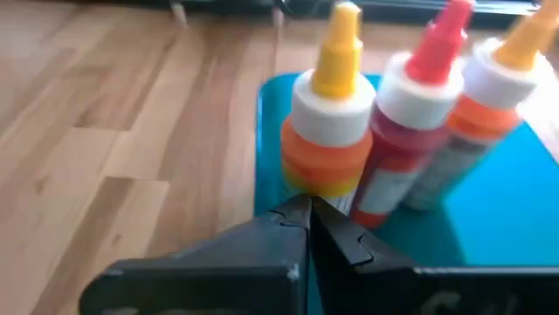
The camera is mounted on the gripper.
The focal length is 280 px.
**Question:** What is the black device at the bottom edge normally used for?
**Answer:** Gripping and holding objects

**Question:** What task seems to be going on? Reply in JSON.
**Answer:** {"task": "picking up or placing a squeeze bottle", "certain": false}

**Question:** Estimate depth: the yellow cap at (336,68).
**Answer:** The yellow cap at (336,68) is at a depth of 8 cm.

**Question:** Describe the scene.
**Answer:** Three squeeze bottles with pointed tips, one yellow, one red and one orange, are grouped on a teal surface with a raised-looking edge. It rests on a wood-plank surface, and a black gripper reaches in from the bottom. The image is somewhat blurry.

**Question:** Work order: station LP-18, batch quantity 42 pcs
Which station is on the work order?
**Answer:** The work order lists station LP-18.

